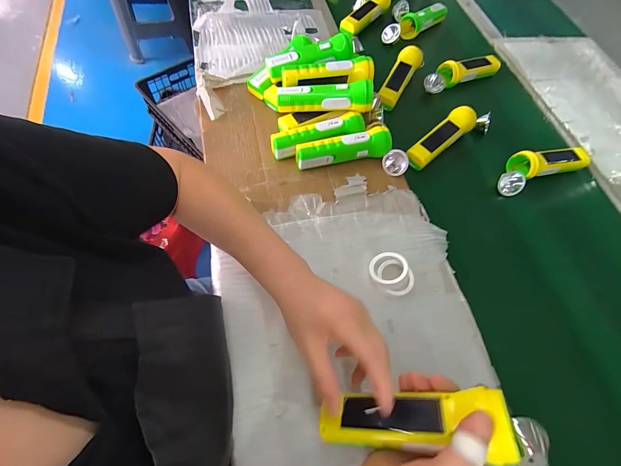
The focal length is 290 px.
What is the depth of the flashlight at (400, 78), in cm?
58.1
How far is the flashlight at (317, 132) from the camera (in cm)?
49.9
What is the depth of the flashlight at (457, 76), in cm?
60.9
